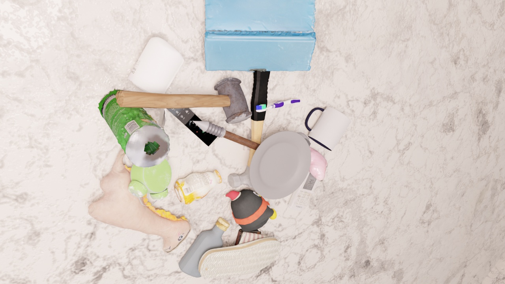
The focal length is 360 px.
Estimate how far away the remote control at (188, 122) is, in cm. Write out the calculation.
Edge pixels: (169, 108), (210, 145)
Physical span parallel to the image plane ≈ 12.4 cm
Apparent span = √((210 − 169)² + (145 − 108)²) = 55 px
Distance = focal length × physical span / apparent span = 360 × 12.4 / 55 = 81.2 cm
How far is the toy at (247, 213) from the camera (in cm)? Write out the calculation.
Edge pixels: (230, 190), (257, 230)
Physical span parallel to the image plane ≈ 12.3 cm
Apparent span = √((257 − 230)² + (230 − 190)²) = 48 px
Distance = focal length × physical span / apparent span = 360 × 12.3 / 48 = 92.2 cm
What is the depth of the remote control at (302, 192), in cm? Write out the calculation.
Edge pixels: (315, 177), (291, 207)
Physical span parallel to the image plane ≈ 11.3 cm
Apparent span = √((315 − 291)² + (207 − 177)²) = 38 px
Distance = focal length × physical span / apparent span = 360 × 11.3 / 38 = 107.1 cm
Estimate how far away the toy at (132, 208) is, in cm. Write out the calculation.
Edge pixels: (103, 177), (172, 250)
Physical span parallel to the image plane ≈ 22.7 cm
Apparent span = √((172 − 103)² + (250 − 177)²) = 100 px
Distance = focal length × physical span / apparent span = 360 × 22.7 / 100 = 81.7 cm
